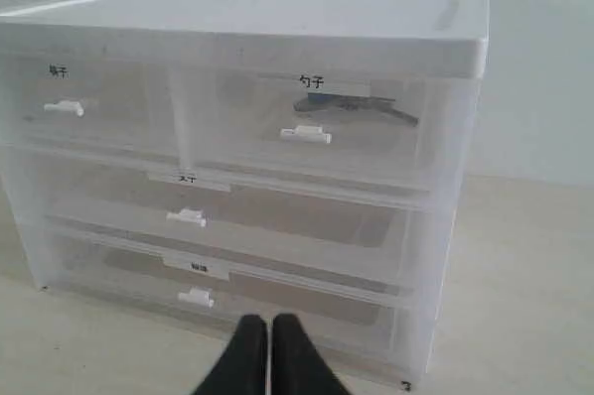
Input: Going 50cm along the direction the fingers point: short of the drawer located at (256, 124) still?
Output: No
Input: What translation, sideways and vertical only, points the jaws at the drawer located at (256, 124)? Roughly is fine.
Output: Roughly 1cm left and 2cm up.
